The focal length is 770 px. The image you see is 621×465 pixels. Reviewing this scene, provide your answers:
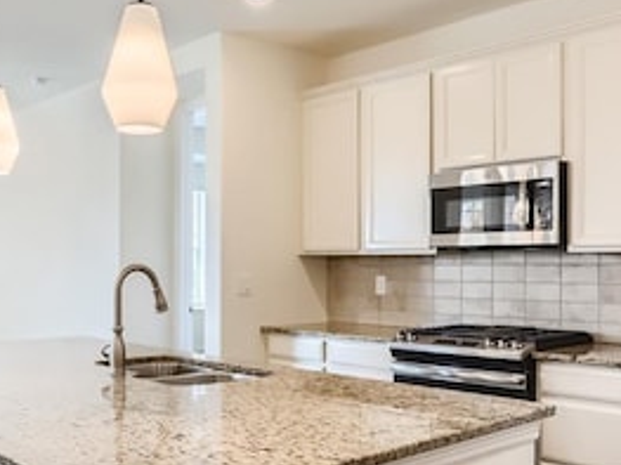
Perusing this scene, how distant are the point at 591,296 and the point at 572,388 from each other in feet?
2.27

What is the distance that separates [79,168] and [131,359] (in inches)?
127

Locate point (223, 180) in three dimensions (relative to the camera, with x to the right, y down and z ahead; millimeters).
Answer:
(-511, -293, 4359)

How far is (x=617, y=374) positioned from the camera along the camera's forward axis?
3166mm

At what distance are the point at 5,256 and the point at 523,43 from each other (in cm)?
486

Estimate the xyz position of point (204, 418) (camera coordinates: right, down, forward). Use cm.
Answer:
(-26, 45, 182)

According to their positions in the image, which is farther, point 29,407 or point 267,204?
point 267,204

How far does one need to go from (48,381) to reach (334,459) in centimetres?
122

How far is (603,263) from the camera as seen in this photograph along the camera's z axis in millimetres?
3785

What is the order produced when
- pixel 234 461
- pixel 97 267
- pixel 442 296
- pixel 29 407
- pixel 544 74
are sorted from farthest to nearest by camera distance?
pixel 97 267, pixel 442 296, pixel 544 74, pixel 29 407, pixel 234 461

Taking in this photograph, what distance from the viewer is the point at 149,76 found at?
1.88 m

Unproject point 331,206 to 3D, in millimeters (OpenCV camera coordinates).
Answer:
(110, -150, 4629)

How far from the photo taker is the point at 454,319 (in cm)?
433

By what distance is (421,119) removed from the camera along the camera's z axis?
13.7ft

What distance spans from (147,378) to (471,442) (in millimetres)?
1205

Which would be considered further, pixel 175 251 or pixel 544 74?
pixel 175 251

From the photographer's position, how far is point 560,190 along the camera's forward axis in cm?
364

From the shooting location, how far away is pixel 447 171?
407 centimetres

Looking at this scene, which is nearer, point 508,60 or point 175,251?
point 508,60

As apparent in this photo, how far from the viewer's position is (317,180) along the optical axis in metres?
4.71

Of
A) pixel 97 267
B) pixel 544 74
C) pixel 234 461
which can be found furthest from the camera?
pixel 97 267

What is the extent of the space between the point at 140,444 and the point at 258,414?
1.31 ft

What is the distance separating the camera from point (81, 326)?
5690mm
